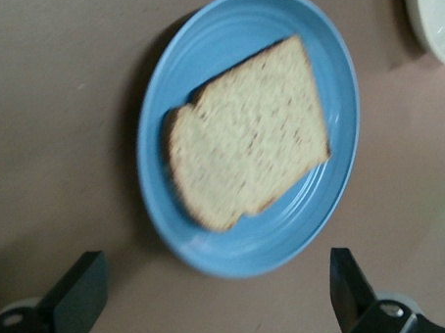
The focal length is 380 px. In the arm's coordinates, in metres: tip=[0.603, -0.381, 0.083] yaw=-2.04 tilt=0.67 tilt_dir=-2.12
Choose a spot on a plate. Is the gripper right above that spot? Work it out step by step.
Plate: pixel (222, 33)
Going straight down, the gripper lands at: (152, 212)
Error right in the image ≈ 0.066 m
Error up in the image ≈ 0.103 m
Image right, in the arm's axes = (cos(yaw), sin(yaw)) = (cos(-2.04), sin(-2.04)) = (-0.452, -0.892)
Image up, in the arm's axes = (-sin(yaw), cos(yaw)) = (0.892, -0.452)
Move = error right × image right + error up × image up = 0.066 × (-0.452, -0.892) + 0.103 × (0.892, -0.452) = (0.062, -0.105) m
New position = tip + move = (0.603, -0.381) + (0.062, -0.105) = (0.665, -0.486) m
Length of the move = √(0.062² + (-0.105)²) = 0.122 m
Lined up (within 0.02 m)? 0.122 ≥ 0.02, so no
